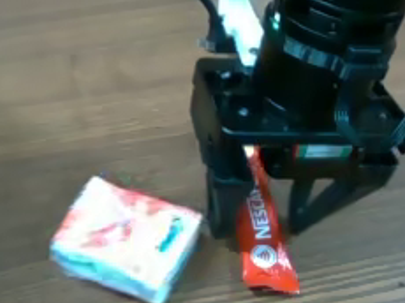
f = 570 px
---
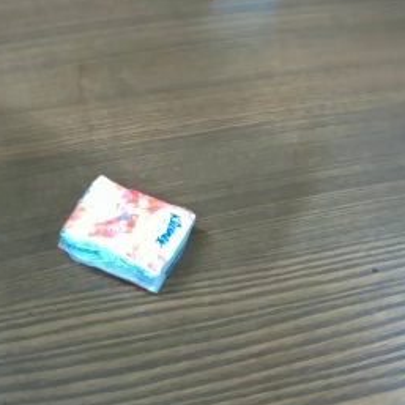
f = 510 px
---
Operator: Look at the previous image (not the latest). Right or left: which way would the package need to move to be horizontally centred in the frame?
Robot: right
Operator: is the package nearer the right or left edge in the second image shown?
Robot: left
